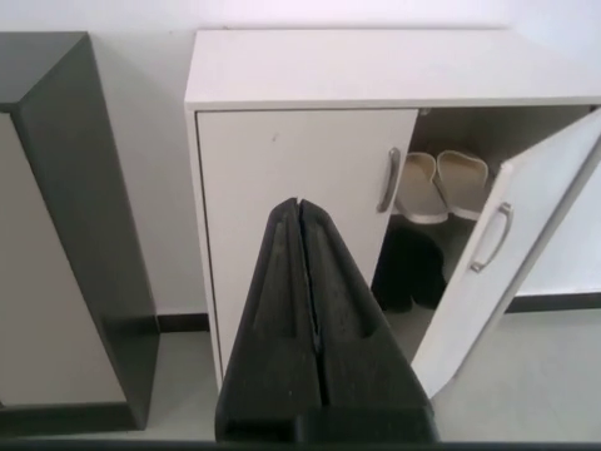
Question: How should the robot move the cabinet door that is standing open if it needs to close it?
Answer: It should push the door gently along its hinge swing, keeping the gripper clear of the closing edge.

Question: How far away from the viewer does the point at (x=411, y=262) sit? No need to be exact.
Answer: About 848 mm

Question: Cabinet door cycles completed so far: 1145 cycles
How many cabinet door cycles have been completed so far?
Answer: So far, 1145 cycles have been completed.

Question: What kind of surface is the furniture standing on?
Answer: The furniture is standing on a smooth, pale grey floor indoors.

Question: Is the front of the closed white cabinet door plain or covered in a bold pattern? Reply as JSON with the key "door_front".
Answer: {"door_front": "plain"}

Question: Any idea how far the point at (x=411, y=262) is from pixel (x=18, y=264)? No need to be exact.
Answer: About 677 mm

